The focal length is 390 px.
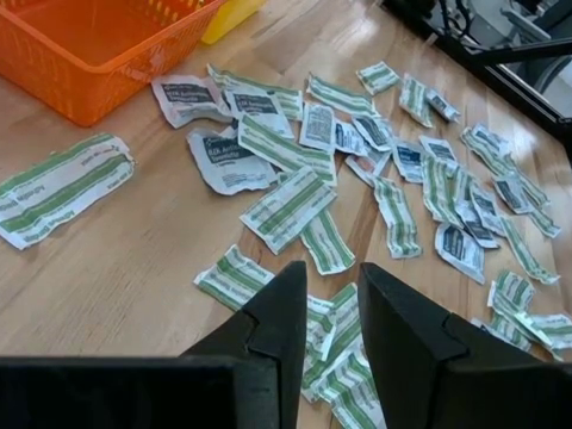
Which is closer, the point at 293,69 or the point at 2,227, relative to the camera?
the point at 2,227

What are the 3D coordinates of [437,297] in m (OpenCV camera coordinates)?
(0.119, 0.065, 0.299)

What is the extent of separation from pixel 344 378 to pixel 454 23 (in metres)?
0.662

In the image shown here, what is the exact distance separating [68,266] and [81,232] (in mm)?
20

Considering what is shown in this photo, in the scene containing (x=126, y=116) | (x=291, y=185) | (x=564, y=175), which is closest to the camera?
(x=126, y=116)

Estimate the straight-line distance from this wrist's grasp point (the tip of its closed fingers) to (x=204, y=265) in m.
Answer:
0.130

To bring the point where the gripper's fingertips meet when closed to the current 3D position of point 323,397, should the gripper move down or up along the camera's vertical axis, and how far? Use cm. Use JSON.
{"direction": "down", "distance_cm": 7.9}

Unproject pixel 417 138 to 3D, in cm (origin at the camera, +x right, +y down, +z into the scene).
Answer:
(14.9, -8.6, 43.3)

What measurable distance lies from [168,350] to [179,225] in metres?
0.074

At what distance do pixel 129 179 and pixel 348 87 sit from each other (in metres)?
0.280

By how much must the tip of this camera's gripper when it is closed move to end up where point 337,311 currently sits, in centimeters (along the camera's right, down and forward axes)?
(2.0, 4.1, 13.4)

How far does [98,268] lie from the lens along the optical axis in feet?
0.642

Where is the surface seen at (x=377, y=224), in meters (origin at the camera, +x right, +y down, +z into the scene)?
(0.075, 0.008, 0.315)

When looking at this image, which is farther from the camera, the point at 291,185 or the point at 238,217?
the point at 291,185

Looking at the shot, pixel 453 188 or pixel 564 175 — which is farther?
pixel 564 175

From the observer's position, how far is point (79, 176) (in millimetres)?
218

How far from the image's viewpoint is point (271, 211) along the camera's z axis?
268 millimetres

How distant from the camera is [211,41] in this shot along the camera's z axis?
0.342 m

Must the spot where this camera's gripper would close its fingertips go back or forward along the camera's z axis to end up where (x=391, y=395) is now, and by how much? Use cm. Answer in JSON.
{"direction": "back", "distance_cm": 3.2}

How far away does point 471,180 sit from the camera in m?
0.426

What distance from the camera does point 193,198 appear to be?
0.809 feet

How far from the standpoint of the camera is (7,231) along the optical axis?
0.610ft

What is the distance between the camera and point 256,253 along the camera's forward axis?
245mm

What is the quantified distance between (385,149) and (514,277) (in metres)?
0.173

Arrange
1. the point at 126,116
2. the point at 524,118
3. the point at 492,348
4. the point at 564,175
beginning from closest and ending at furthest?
1. the point at 492,348
2. the point at 126,116
3. the point at 564,175
4. the point at 524,118

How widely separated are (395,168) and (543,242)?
21.5cm

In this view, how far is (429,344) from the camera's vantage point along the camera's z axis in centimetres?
6.1
